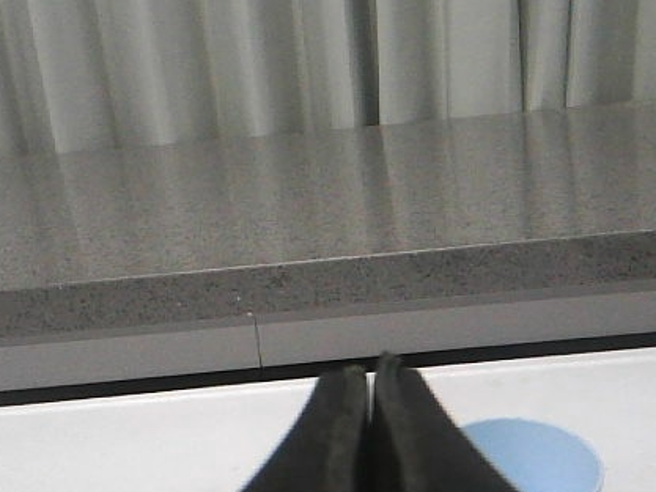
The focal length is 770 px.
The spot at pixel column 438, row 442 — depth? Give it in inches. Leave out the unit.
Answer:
3.7
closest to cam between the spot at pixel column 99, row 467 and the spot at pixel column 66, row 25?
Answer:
spot at pixel column 99, row 467
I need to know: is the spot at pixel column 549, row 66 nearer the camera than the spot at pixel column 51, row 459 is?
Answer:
no
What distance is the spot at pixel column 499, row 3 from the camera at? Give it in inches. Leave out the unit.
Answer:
43.4
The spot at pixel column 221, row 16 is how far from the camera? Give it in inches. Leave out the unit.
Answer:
44.9
